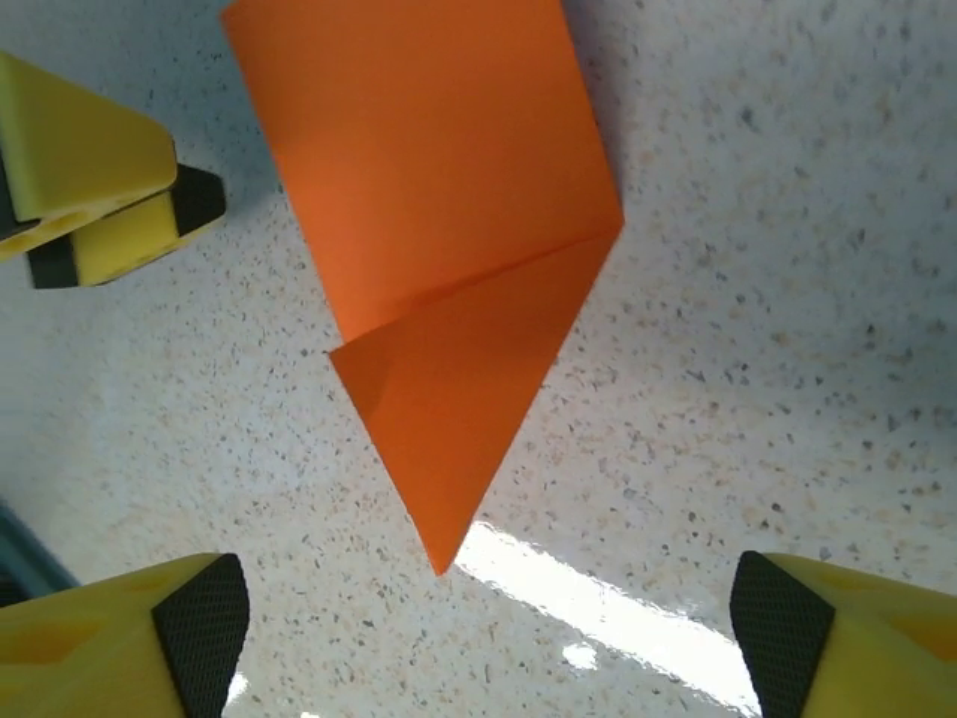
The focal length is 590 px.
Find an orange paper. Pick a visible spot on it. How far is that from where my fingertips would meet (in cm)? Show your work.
Where the fingertips would meet: pixel (489, 582), depth ~ 9.3 cm
Orange paper: pixel (429, 127), depth ~ 16.5 cm
Forward = object depth - fingertip depth = 16.5 - 9.3 = 7.2 cm
Right of the fingertips ~ -1.6 cm
Down from the fingertips ~ -10.2 cm
Distance = sqrt(forward**2 + right**2 + down**2) = sqrt(7.2**2 + (-1.6)**2 + (-10.2)**2) = 12.6 cm
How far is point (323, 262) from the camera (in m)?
0.182
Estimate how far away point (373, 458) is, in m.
0.223
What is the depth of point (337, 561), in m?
0.234
